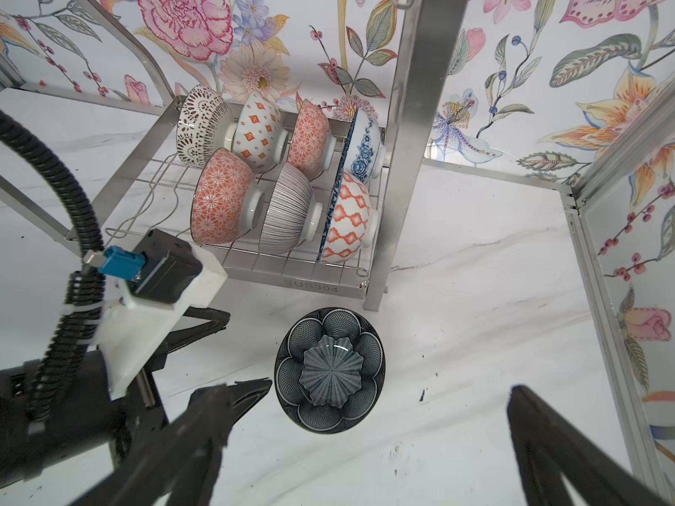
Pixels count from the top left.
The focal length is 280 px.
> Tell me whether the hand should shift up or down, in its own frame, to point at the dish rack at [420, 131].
Up
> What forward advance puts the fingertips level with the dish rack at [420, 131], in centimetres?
11.3 centimetres
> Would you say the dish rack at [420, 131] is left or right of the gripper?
Right
